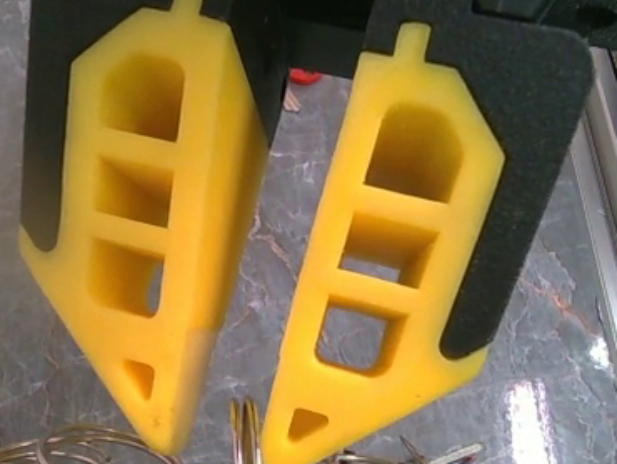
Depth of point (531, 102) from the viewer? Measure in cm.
Roughly 7.8 centimeters.

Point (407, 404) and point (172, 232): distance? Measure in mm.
About 38 millimeters apart.

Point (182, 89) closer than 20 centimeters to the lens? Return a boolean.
true

